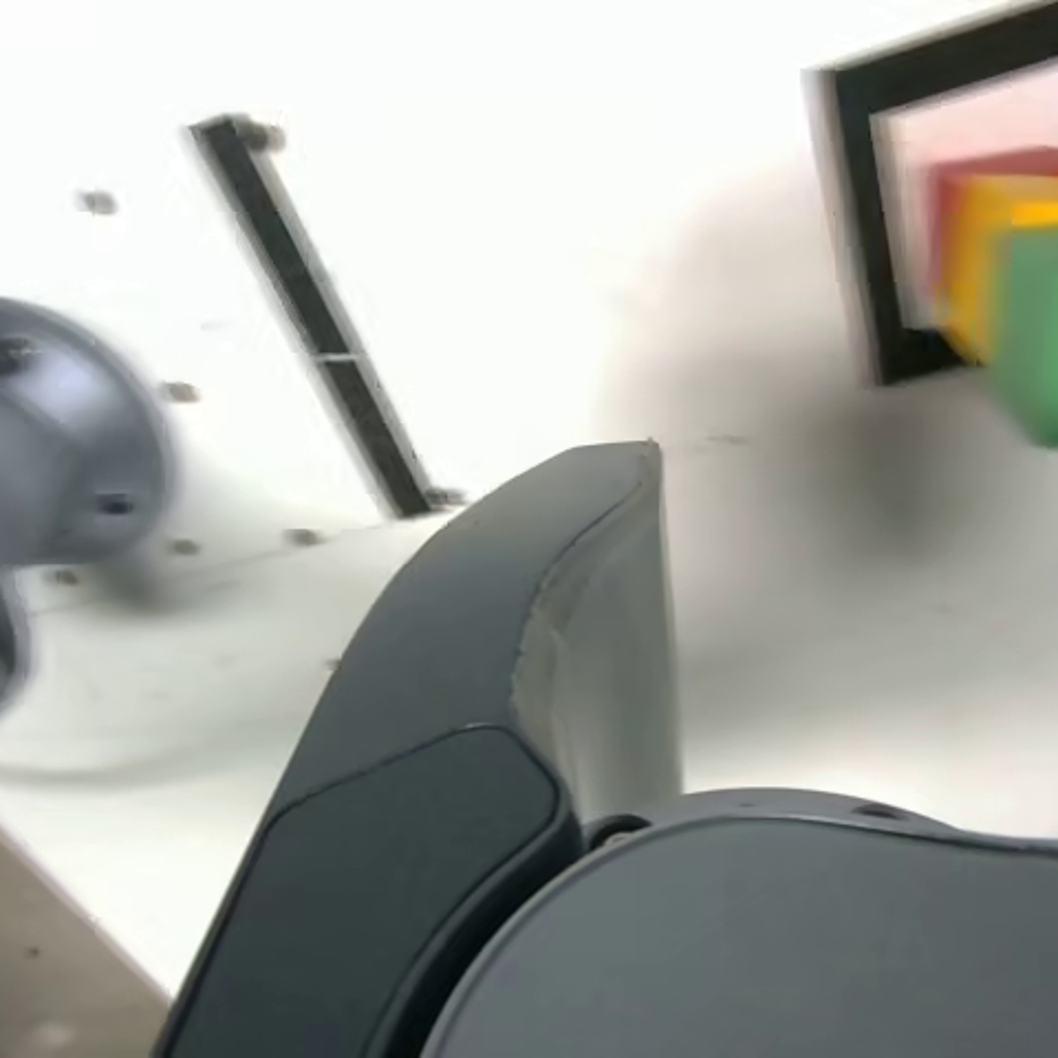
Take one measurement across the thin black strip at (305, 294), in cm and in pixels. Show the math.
Physical size ≈ 14.8 cm
Opposite edges: (217, 117), (415, 514)
Size in pixels = √((415 - 217)² + (514 - 117)²) = 444 px
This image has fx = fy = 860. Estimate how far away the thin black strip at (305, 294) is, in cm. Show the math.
Depth = focal length · physical size / size in pixels = 860 · 14.8 / 444 = 28.7 cm
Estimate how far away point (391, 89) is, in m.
0.26
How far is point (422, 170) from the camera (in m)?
0.27
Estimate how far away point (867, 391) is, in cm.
30.8
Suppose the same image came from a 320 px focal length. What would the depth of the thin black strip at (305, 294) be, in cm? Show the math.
Depth = focal length · physical size / size in pixels = 320 · 14.8 / 444 = 10.7 cm
